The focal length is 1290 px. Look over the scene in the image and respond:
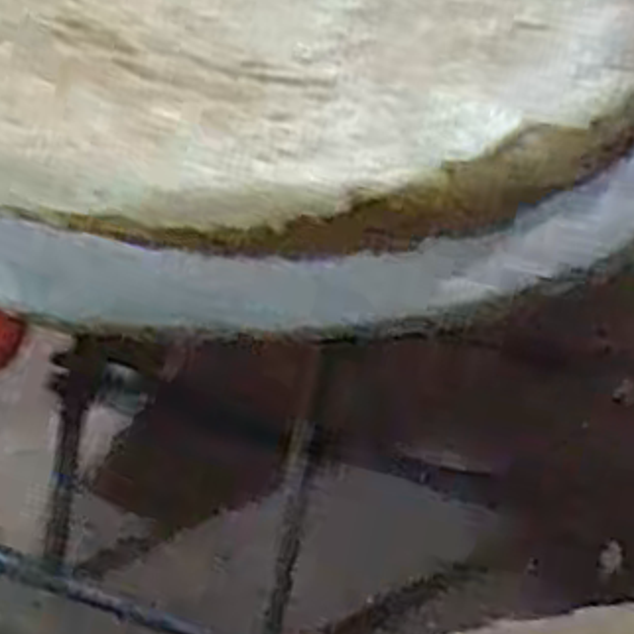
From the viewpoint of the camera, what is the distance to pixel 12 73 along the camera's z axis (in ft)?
2.791

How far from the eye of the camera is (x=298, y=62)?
2.979 ft

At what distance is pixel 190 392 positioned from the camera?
1.454 meters

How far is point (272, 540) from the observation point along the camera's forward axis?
4.527ft

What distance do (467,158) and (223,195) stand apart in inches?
6.01

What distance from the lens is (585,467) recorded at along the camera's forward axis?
5.036 feet

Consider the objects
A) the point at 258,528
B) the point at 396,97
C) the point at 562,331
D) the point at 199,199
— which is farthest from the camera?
the point at 562,331

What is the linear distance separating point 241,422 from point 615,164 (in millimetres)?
683

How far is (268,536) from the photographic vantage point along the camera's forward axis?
4.543 feet

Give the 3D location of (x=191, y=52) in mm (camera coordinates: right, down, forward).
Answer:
(-87, -184, 895)

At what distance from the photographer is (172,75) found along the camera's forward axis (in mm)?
859

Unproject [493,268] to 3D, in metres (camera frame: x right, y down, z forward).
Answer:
(0.101, -0.028, 0.754)

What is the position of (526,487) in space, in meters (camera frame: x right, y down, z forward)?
(0.243, 0.198, 1.517)

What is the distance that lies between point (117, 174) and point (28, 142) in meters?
0.068

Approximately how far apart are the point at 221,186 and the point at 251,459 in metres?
0.690

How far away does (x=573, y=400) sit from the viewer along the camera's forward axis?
1.538 meters

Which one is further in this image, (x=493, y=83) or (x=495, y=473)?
(x=495, y=473)

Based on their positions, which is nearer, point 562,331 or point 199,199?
point 199,199

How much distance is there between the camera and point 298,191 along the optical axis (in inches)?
30.36

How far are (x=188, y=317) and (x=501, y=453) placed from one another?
81.7 centimetres

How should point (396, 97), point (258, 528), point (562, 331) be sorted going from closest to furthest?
point (396, 97) < point (258, 528) < point (562, 331)

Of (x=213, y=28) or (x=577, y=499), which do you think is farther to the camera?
(x=577, y=499)

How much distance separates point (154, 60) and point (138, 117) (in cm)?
8.3
